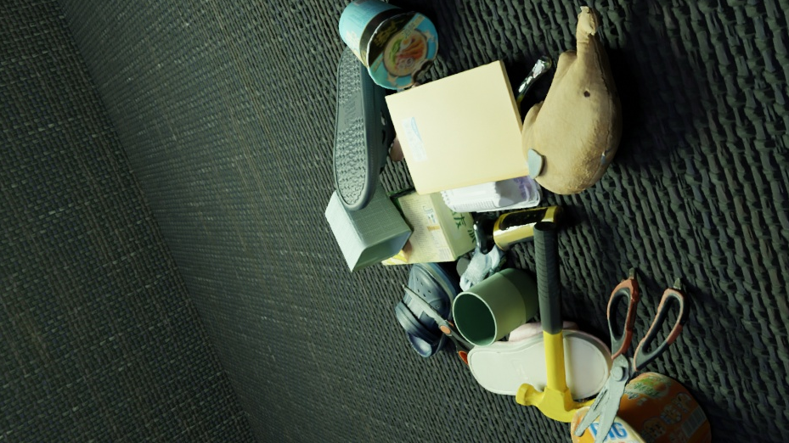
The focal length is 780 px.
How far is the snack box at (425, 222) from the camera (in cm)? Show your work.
Opposite edges: (382, 263), (472, 217)
Real size parallel to the image plane ~ 16.2 cm
Size in the image = sqrt((472 - 382)**2 + (263 - 217)**2) = 101 px
Distance = focal length * real size / size in the image = 780 * 16.2 / 101 = 125.1 cm
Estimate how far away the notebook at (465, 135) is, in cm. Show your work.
Opposite edges: (402, 152), (519, 115)
Real size parallel to the image plane ~ 15.8 cm
Size in the image = sqrt((519 - 402)**2 + (152 - 115)**2) = 123 px
Distance = focal length * real size / size in the image = 780 * 15.8 / 123 = 100.2 cm
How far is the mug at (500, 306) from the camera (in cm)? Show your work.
Opposite edges: (456, 328), (536, 281)
Real size parallel to the image plane ~ 13.1 cm
Size in the image = sqrt((536 - 456)**2 + (328 - 281)**2) = 93 px
Distance = focal length * real size / size in the image = 780 * 13.1 / 93 = 109.9 cm
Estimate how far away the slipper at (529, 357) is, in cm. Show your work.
Opposite edges: (467, 353), (610, 362)
Real size parallel to the image plane ~ 20.7 cm
Size in the image = sqrt((610 - 467)**2 + (362 - 353)**2) = 143 px
Distance = focal length * real size / size in the image = 780 * 20.7 / 143 = 112.9 cm
